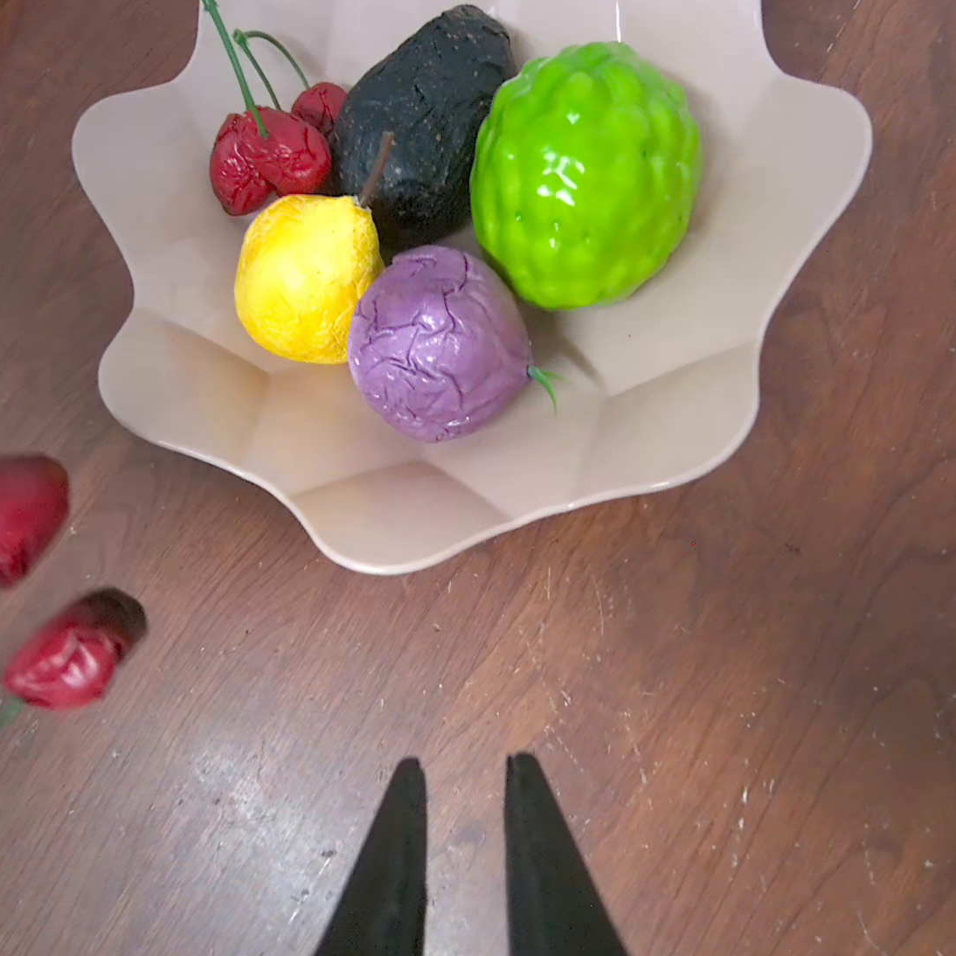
With an aperture of 10 cm, is the gripper too narrow for the purple fruit located at (439, 338)?
Answer: no
Should the fruit bowl located at (391, 502) go down or up in the frame in order to reach the yellow pear-like fruit located at (310, 261)?
Answer: up
